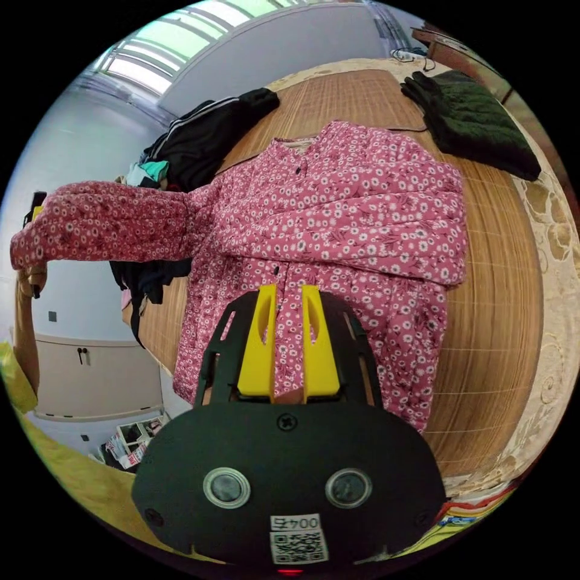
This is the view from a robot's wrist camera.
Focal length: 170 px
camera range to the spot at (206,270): 43.5 cm
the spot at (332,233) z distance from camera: 23.4 cm
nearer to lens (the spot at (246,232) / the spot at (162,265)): the spot at (246,232)
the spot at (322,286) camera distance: 28.9 cm
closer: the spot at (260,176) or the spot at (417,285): the spot at (417,285)
